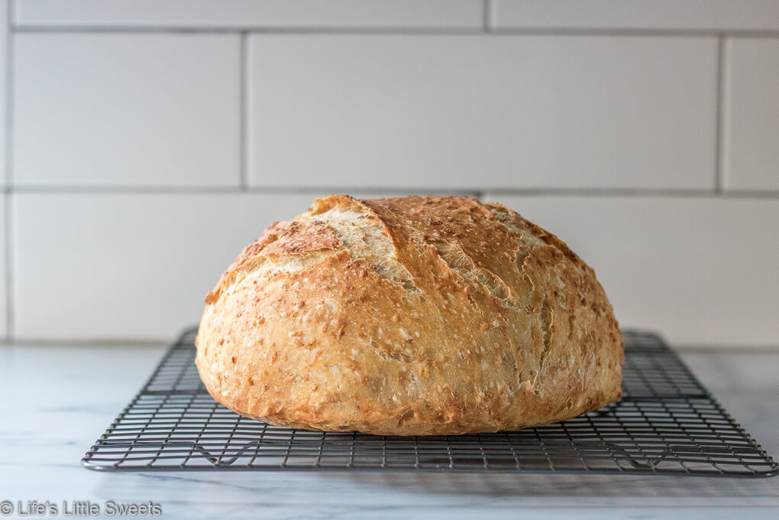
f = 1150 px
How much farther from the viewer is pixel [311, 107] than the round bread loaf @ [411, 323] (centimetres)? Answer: 24.7 cm
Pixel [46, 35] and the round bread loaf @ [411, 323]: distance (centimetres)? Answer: 41.2 cm
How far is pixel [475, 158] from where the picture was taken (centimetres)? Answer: 84.8 cm
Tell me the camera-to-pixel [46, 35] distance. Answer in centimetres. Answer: 84.6 cm
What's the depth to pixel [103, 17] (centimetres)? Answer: 84.2 cm
